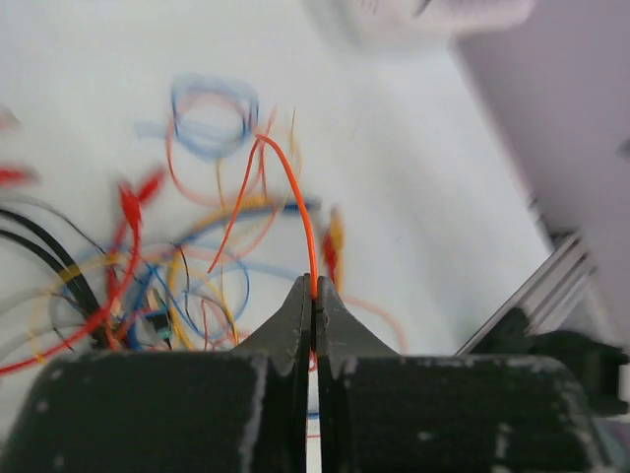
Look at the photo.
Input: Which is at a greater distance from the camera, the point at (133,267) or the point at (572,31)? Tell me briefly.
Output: The point at (572,31).
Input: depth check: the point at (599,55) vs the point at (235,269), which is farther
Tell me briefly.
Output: That would be the point at (599,55).
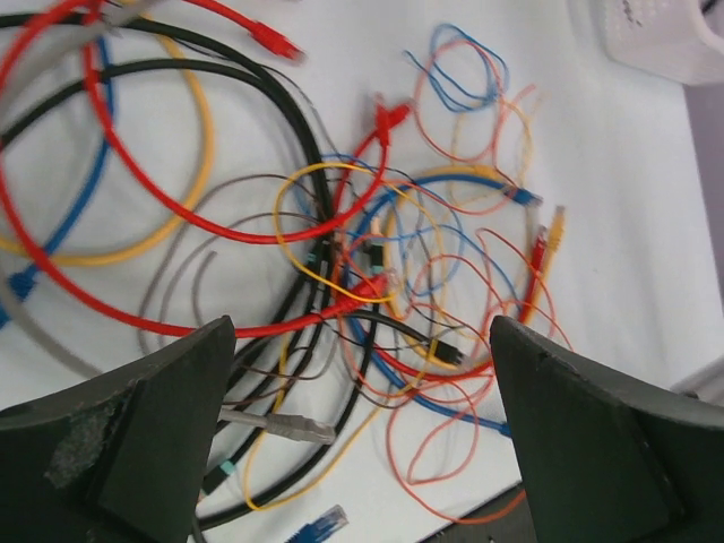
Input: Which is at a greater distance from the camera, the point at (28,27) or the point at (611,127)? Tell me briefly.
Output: The point at (611,127).
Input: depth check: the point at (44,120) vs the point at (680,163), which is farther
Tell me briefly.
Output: That would be the point at (680,163).
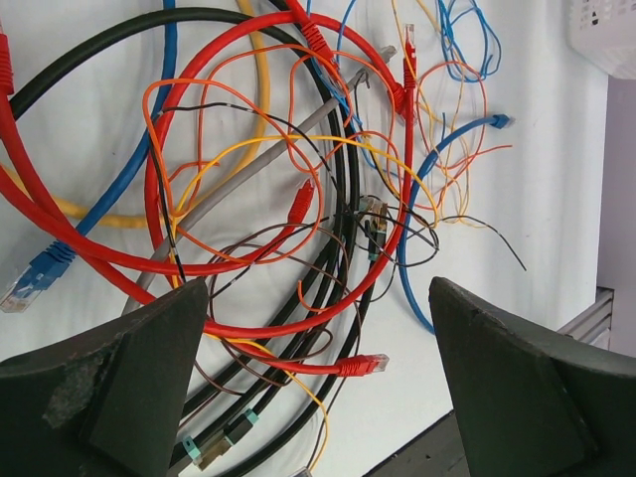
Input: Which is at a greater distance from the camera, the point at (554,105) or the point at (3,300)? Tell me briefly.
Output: The point at (554,105).
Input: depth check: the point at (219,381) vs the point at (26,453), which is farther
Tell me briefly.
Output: That would be the point at (219,381).
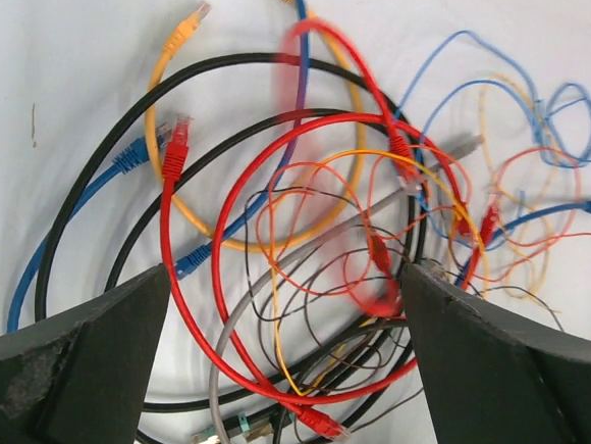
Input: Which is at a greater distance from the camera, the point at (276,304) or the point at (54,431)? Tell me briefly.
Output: The point at (276,304).
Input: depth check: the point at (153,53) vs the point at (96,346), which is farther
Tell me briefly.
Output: That would be the point at (153,53).
